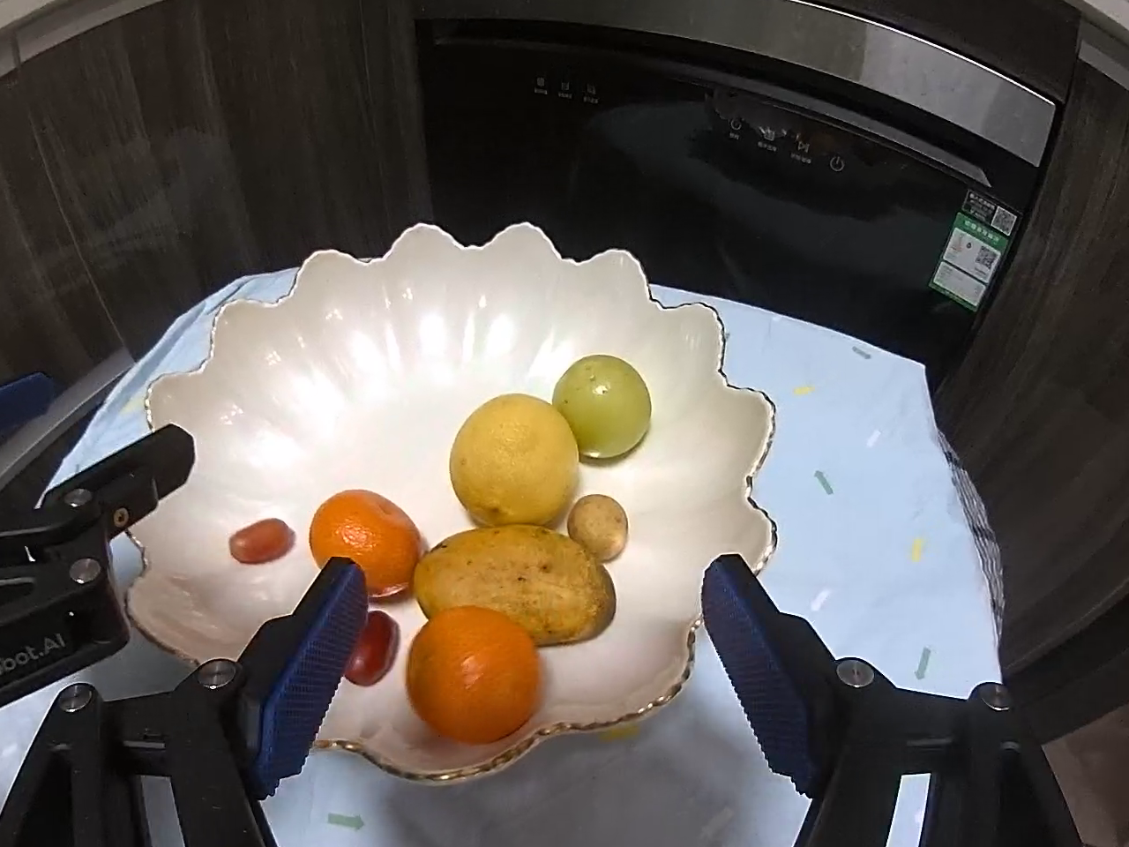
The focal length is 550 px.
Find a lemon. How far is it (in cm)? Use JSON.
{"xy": [515, 460], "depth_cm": 20.9}
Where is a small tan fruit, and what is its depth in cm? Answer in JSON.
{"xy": [598, 526], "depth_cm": 21.8}
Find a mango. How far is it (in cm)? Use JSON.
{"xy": [512, 583], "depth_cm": 18.8}
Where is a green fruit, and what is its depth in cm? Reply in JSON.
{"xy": [601, 406], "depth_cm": 24.1}
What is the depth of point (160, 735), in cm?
5.8
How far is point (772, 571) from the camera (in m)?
0.23
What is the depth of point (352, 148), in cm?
54.3
